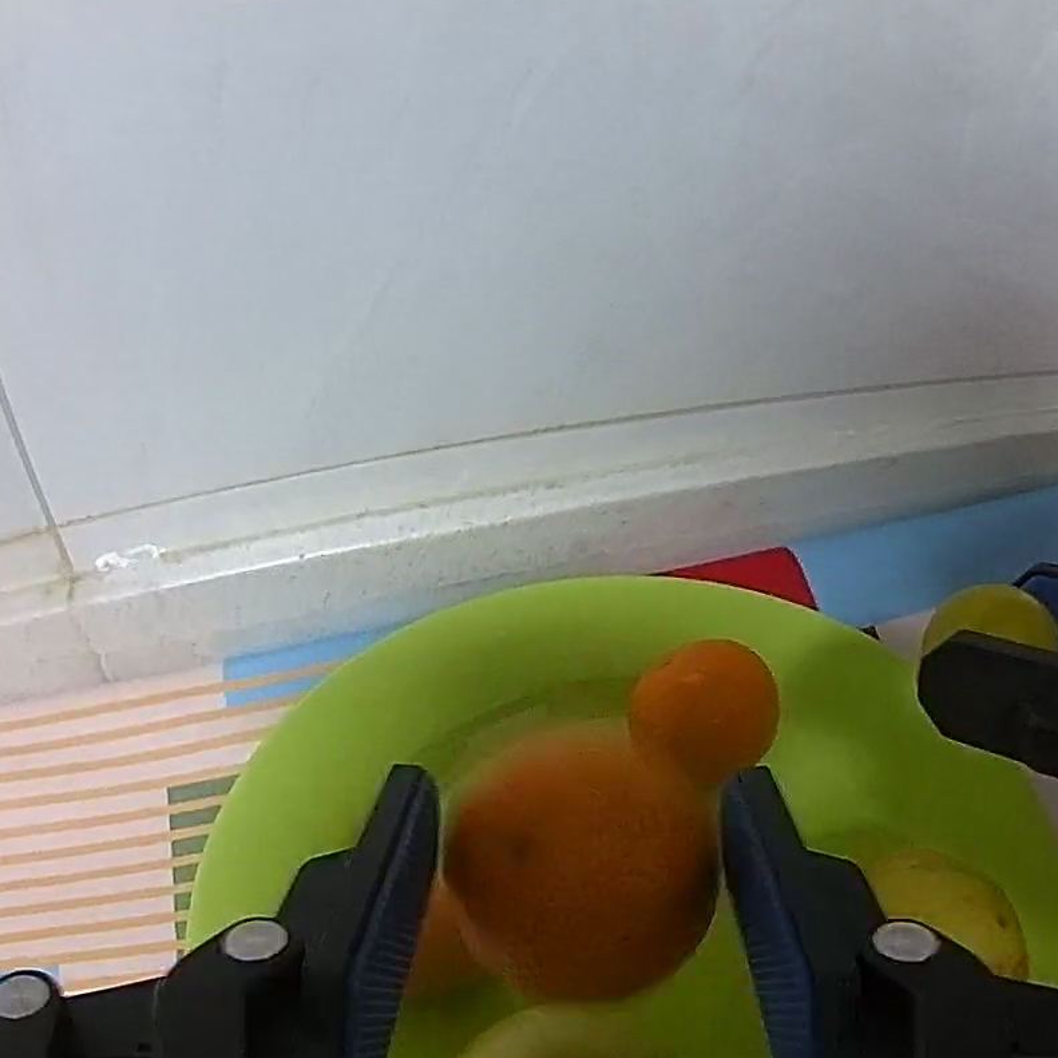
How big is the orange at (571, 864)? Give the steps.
Real span ~ 3.7 cm
Endpoints: (443, 864), (716, 864)
Span in pixels = 716 - 443 = 273 px
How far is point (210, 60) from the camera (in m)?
0.148
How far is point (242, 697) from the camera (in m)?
0.233
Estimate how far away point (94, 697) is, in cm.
22.6
